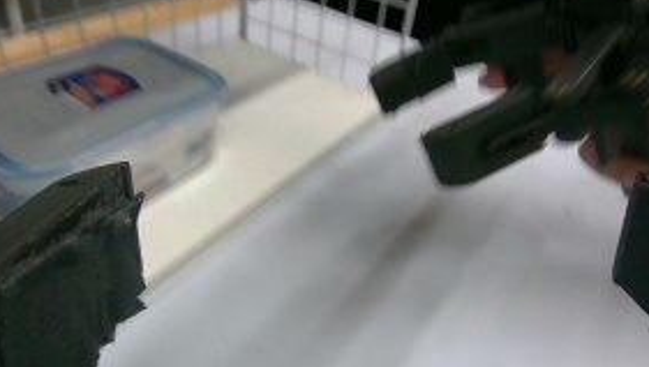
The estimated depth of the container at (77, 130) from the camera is 0.223 m.
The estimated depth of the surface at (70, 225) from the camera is 0.073 m.
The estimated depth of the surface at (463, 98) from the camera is 0.444 m.
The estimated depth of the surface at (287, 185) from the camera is 0.303 m.
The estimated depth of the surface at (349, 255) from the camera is 0.276 m.
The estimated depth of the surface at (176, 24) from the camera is 0.470 m.
